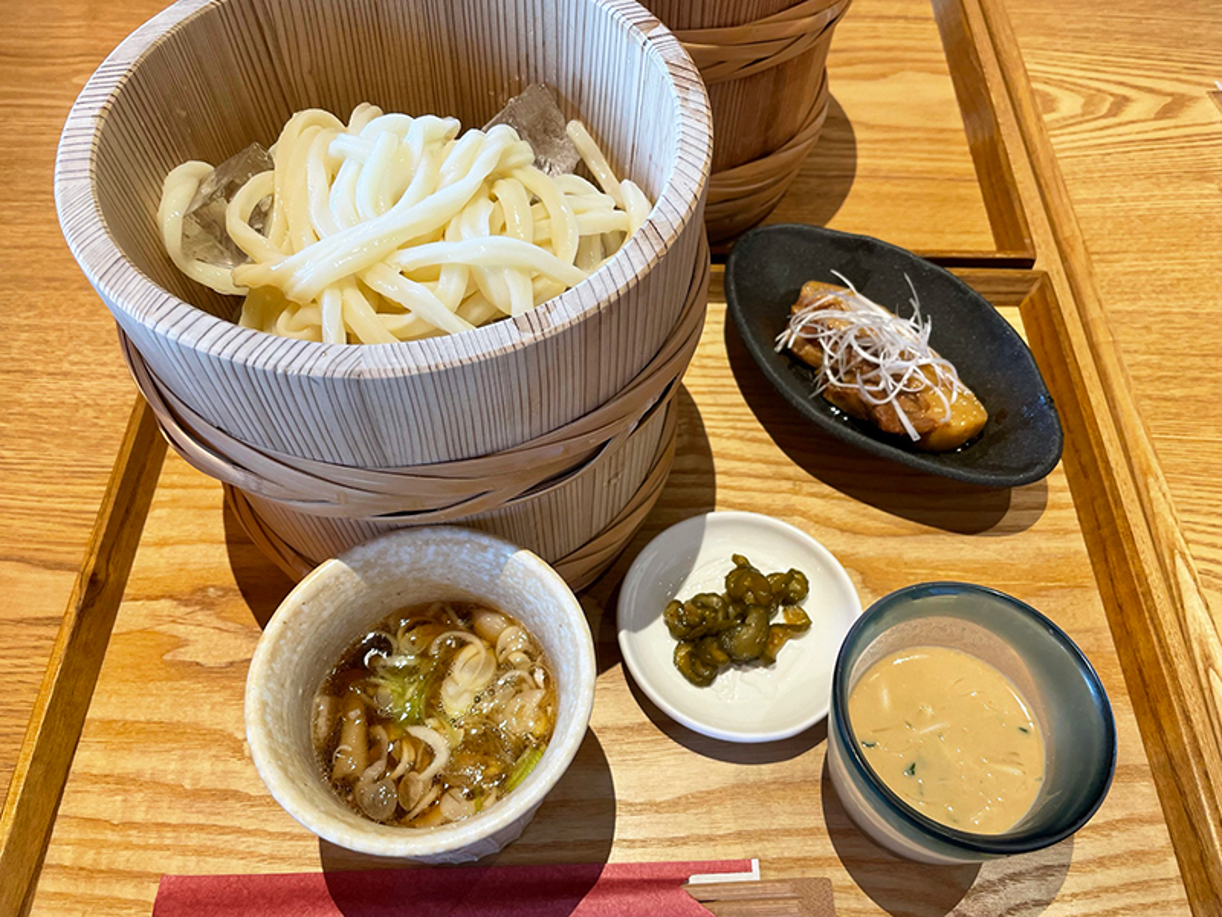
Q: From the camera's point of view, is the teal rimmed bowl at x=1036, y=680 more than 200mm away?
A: Yes
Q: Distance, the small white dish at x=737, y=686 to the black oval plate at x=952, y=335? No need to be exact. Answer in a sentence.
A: The distance is about 182mm.
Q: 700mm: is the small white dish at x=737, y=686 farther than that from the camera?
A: No
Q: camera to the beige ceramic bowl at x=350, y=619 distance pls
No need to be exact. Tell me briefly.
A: Around 316mm.
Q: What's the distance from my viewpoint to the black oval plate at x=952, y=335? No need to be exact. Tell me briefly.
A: Roughly 447mm.
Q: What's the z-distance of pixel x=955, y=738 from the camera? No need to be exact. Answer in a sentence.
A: It's 319mm away.
